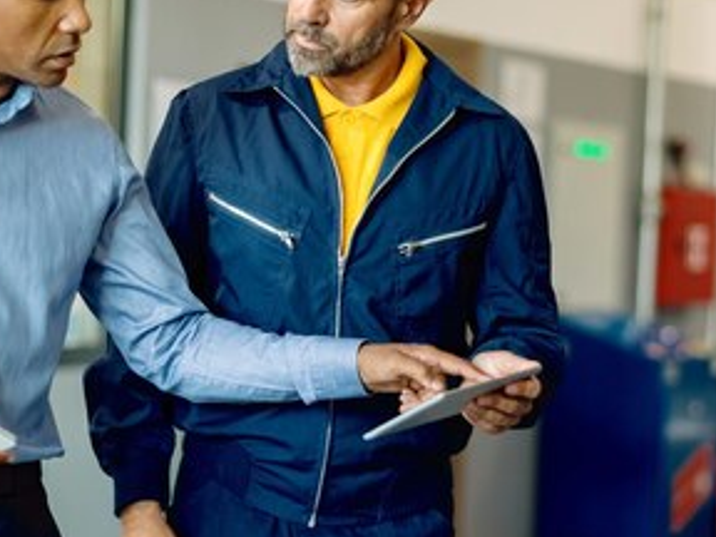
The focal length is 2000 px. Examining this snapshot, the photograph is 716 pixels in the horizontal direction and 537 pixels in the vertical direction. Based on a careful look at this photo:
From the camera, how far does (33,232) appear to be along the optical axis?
8.15ft

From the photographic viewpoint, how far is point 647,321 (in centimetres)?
903

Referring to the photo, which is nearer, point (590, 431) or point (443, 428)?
point (443, 428)

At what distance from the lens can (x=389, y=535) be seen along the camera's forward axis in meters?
2.72

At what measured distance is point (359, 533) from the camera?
8.88ft

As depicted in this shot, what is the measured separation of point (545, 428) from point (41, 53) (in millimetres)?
6077

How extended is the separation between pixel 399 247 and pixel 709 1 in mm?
7206

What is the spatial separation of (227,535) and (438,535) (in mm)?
294

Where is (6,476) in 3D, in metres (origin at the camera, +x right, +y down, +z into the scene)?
(-0.43, 0.25, 2.43)

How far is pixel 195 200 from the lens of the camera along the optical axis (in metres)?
2.82

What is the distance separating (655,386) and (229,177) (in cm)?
546

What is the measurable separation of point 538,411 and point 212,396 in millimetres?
455

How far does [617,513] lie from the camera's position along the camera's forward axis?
8125mm

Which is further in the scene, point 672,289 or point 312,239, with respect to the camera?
point 672,289

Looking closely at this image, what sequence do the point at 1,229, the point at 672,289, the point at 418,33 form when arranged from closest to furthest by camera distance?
the point at 1,229 → the point at 418,33 → the point at 672,289

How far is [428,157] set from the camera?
2792 mm

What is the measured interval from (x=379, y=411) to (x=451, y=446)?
133 mm

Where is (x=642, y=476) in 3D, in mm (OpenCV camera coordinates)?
(1157, 843, 8058)

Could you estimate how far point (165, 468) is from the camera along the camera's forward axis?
2792mm

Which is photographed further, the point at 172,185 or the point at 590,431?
the point at 590,431

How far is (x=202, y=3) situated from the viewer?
249 inches

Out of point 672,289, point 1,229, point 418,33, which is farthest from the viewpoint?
point 672,289

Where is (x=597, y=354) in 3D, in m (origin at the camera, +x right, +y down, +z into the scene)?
(0.99, 0.35, 8.17)
